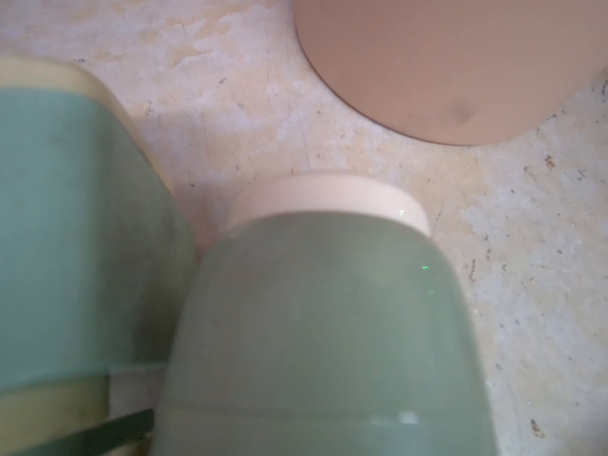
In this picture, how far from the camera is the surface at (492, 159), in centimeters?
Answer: Approximately 16.3 cm.
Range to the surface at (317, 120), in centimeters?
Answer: Depth: 16.3 cm.
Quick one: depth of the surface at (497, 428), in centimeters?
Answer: Looks like 10.9 cm.
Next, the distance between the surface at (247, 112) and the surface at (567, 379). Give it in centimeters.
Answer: Roughly 19.8 cm.
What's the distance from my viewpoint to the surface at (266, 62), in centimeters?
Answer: Roughly 17.7 cm.
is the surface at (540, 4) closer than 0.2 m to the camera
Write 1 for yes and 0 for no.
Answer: 1
